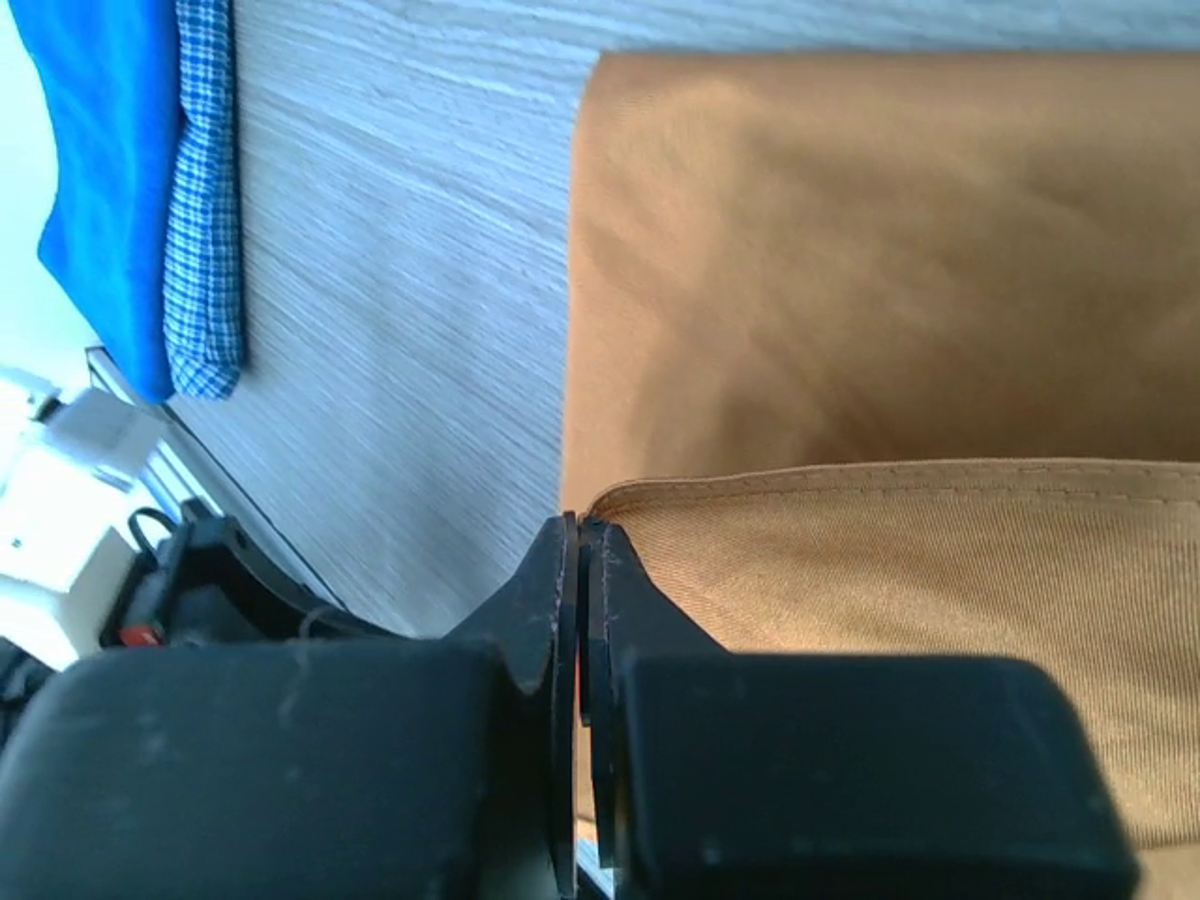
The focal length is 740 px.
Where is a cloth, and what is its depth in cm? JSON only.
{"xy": [201, 289], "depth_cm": 34.8}
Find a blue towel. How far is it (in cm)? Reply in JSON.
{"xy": [105, 55], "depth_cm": 32.7}
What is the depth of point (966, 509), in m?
0.133
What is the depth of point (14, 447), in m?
0.176
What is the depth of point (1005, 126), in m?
0.129
